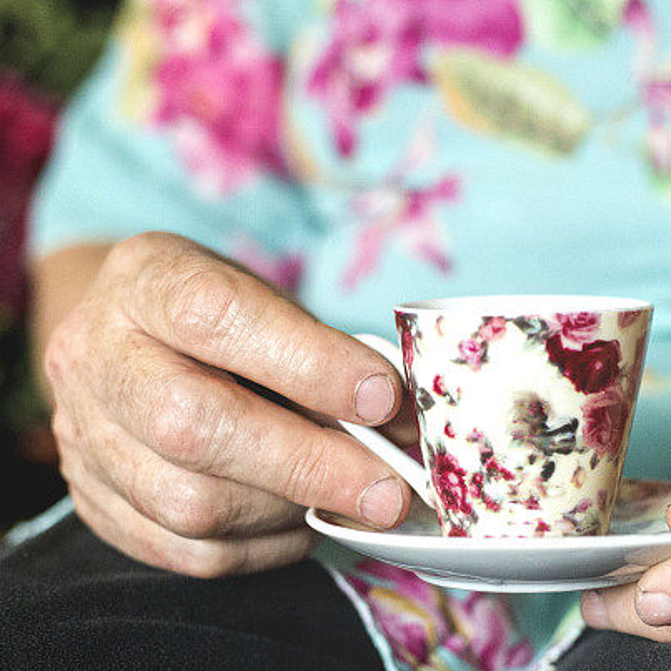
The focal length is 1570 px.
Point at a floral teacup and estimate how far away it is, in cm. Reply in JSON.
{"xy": [525, 407], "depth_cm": 44.3}
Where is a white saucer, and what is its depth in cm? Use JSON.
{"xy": [525, 556], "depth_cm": 40.8}
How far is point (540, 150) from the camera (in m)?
0.617
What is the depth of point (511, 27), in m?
0.615
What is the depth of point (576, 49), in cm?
60.8
